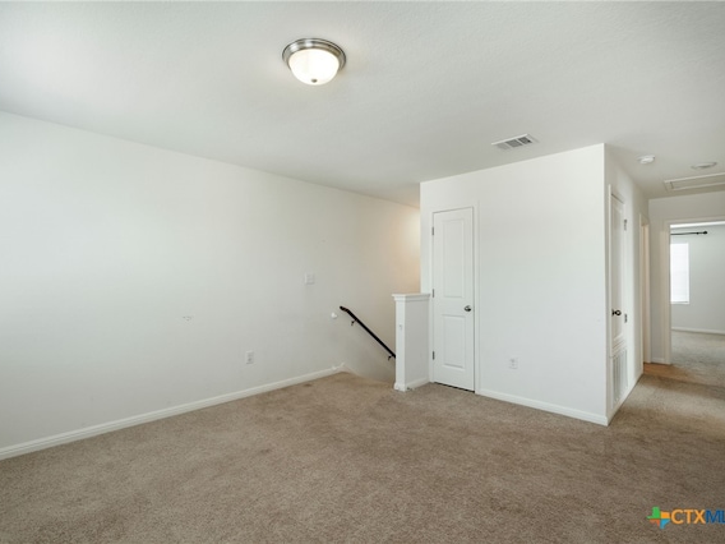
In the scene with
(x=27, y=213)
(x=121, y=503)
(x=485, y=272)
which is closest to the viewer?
(x=121, y=503)

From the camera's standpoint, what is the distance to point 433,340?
4415 millimetres

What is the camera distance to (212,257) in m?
3.62

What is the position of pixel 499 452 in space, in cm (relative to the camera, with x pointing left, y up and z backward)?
(-97, -128, -265)

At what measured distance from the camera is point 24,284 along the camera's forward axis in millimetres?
2570

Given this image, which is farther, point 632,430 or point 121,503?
point 632,430

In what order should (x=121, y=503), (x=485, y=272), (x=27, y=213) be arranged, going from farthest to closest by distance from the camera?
(x=485, y=272) → (x=27, y=213) → (x=121, y=503)

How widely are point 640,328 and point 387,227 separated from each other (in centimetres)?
352

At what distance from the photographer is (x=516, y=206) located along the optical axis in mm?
3761

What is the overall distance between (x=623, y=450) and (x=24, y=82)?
4614mm

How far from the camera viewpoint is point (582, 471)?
240 centimetres

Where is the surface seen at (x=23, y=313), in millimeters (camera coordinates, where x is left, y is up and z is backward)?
(2445, -299, -2564)

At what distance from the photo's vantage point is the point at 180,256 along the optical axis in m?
3.39

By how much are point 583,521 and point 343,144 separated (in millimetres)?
3001

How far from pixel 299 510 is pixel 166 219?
2643mm

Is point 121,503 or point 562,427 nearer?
point 121,503

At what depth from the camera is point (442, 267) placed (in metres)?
4.35

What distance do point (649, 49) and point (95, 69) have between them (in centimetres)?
294

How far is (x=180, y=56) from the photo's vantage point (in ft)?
6.29

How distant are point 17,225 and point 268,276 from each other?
213 cm

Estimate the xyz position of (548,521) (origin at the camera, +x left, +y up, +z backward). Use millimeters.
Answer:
(-938, -1266, -1909)

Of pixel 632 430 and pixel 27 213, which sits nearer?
pixel 27 213

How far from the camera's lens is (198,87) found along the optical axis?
7.34 feet
